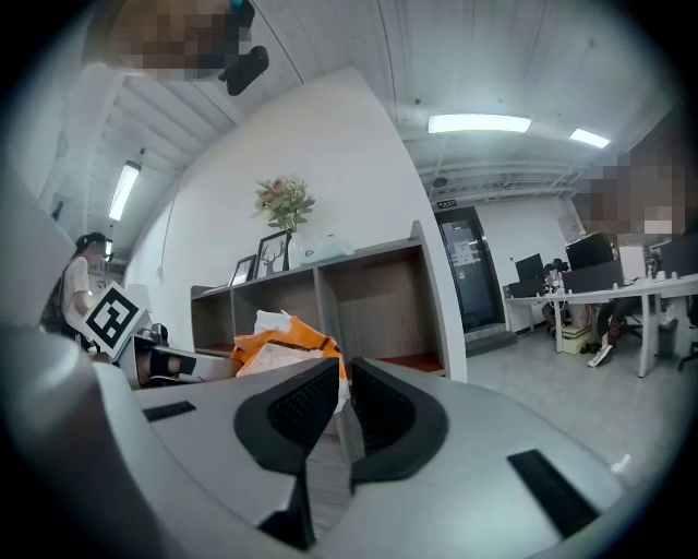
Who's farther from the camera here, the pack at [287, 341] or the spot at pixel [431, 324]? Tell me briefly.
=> Probably the spot at pixel [431, 324].
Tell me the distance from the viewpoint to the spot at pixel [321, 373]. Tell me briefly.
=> Depth: 3.4 in.
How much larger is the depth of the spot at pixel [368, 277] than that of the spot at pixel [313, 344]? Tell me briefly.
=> Approximately 13.4 in.
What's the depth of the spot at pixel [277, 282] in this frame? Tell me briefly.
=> Looks like 18.6 in.
